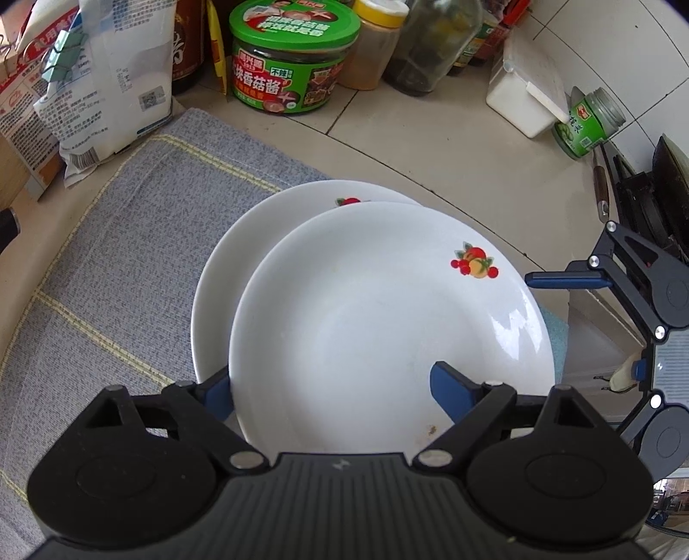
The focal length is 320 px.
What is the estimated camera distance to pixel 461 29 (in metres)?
0.21

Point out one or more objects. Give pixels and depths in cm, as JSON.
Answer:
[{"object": "grey checked cloth", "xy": [107, 258], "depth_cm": 16.9}, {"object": "green jar", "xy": [590, 124], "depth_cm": 31.8}, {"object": "white box", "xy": [521, 99], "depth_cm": 30.2}]

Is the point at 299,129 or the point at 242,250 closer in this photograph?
the point at 242,250

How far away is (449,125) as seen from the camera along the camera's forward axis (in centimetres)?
30.0

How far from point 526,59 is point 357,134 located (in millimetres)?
295

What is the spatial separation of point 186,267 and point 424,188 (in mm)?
198

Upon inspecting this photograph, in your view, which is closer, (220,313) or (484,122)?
(220,313)

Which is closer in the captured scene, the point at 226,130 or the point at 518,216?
the point at 226,130

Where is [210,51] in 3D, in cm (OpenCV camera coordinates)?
(-11.6, -21.0, 20.9)

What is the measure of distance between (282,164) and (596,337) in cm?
64.3

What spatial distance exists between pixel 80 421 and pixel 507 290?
0.21 metres

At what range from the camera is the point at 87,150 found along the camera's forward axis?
159 millimetres

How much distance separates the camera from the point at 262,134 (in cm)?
23.0

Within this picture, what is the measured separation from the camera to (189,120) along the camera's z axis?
0.652 ft

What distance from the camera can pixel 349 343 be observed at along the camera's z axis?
0.503 ft

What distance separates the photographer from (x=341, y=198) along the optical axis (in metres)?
0.18

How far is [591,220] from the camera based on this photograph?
1.160 ft

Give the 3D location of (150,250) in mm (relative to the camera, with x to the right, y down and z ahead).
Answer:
(-122, -25, 180)
